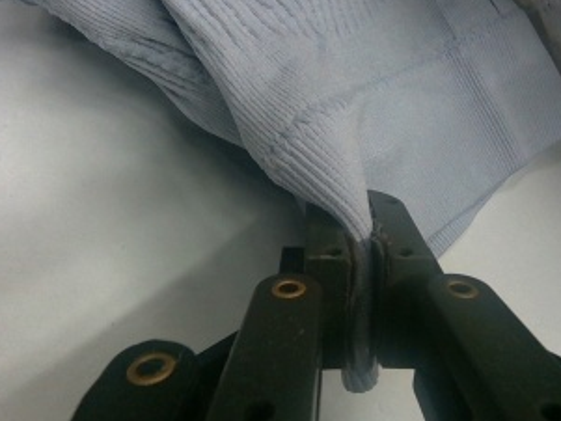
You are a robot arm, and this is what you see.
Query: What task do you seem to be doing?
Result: Gripping a piece of cloth, perhaps to move or fold it.
Query: Range to the spot at pixel (328, 164)? Roughly is fine. Reply in plain English.
Result: I'd estimate 93 millimetres.
Query: how far is it the spot at pixel (328, 164) to the surface at (88, 239)
Roughly is fine. Reply in plain English.
Result: My estimate is 68 millimetres.
Query: how far apart the surface at (377, 198) and the surface at (345, 215)
Roughly is fine. Reply in plain English.
Result: About 20 millimetres, straight-line.
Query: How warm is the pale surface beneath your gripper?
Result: I can't tell that from a photo.
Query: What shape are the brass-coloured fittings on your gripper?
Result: Round, like small rings.
Query: Does the camera see the surface at (135, 177) at a greater distance than the surface at (345, 215)?
Result: yes
